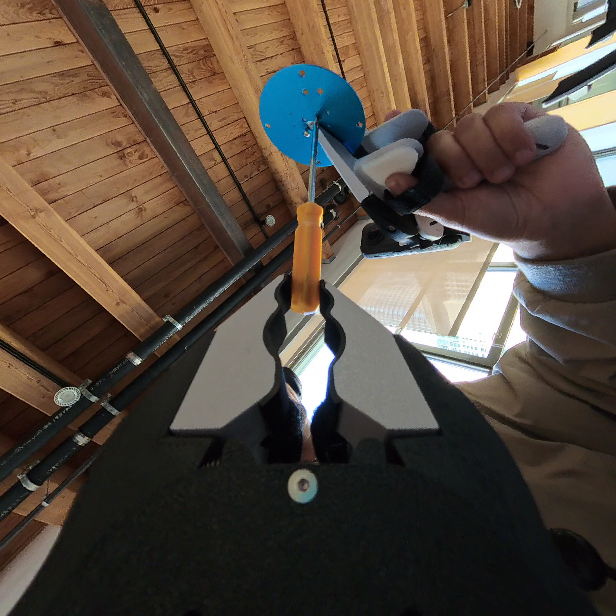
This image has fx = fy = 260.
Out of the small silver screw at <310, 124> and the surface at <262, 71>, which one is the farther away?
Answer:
The surface at <262, 71> is deeper.
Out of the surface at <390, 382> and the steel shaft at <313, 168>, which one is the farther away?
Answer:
The steel shaft at <313, 168> is deeper.
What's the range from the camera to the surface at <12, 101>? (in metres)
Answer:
Roughly 1.651 metres.
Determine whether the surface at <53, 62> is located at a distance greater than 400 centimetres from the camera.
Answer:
No.
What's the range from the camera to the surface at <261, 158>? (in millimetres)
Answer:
I'd estimate 2964 millimetres.
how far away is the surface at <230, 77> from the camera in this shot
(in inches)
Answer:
Roughly 99.5 inches.
